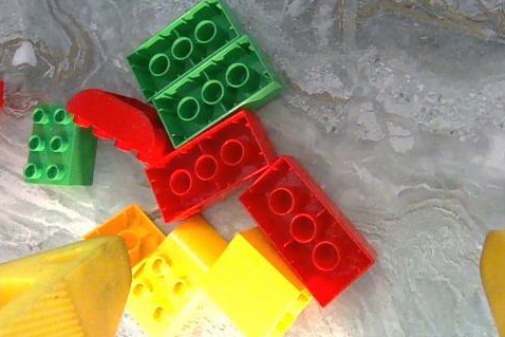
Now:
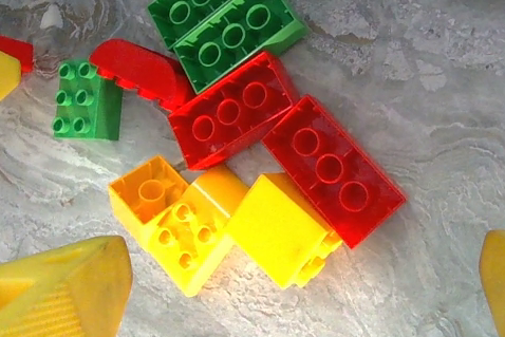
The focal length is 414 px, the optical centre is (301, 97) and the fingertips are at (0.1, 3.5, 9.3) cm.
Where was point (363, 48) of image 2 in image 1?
[337, 107]
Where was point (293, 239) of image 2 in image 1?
[267, 297]
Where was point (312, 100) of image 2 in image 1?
[288, 161]
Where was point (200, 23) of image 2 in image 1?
[179, 78]
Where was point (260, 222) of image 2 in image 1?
[235, 279]
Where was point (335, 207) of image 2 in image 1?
[308, 266]
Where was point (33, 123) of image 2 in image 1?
[1, 162]
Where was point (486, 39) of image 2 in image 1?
[451, 106]
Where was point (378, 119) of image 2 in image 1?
[350, 177]
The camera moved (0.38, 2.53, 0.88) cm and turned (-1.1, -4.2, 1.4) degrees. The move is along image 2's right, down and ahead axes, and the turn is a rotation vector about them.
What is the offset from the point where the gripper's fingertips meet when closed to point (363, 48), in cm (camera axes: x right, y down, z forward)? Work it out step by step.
Match in image 1: (337, 107)
Lens distortion: small
With the camera's turn undone = (337, 107) rotated by (1.1, 4.2, -1.4) degrees = (368, 98)
Shift in y = 98 − 48 = 50 px
Pixels from centre = 98 − 97 = 1 px
Depth = (focal length × move down − pixels from centre × move ahead) ÷ shift = (414 × 2.53 − 1 × 0.88) ÷ 50 = (1047.42 − 0.88) ÷ 50 = 1046.54 ÷ 50 = 20.9 cm
Right of the camera = (x − centre x) × depth ÷ focal length = (363 − 301) × 20.9 ÷ 414 = 3.1 cm
Down from the camera = (y − centre y) × depth ÷ focal length = (48 − 97) × 20.9 ÷ 414 = -2.5 cm
From the fingertips = (right, down, depth) − fingertips = (3.1, -2.5, 20.9) − (0.1, 3.5, 9.3) = (3.0, -6.0, 11.6) cm
Is that point where the fingertips would close? no
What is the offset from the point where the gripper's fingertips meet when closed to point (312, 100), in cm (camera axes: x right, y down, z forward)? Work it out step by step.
Match in image 1: (288, 161)
Lens distortion: small
With the camera's turn undone = (288, 161) rotated by (1.1, 4.2, -1.4) degrees = (320, 153)
Shift in y = 153 − 100 = 53 px
Pixels from centre = 153 − 97 = 56 px
Depth = (focal length × move down − pixels from centre × move ahead) ÷ shift = (414 × 2.53 − 56 × 0.88) ÷ 53 = (1047.42 − 49.28) ÷ 53 = 998.14 ÷ 53 = 18.8 cm
Right of the camera = (x − centre x) × depth ÷ focal length = (312 − 301) × 18.8 ÷ 414 = 0.5 cm
Down from the camera = (y − centre y) × depth ÷ focal length = (100 − 97) × 18.8 ÷ 414 = 0.1 cm
From the fingertips = (right, down, depth) − fingertips = (0.5, 0.1, 18.8) − (0.1, 3.5, 9.3) = (0.4, -3.4, 9.5) cm
Is that point where the fingertips would close? no
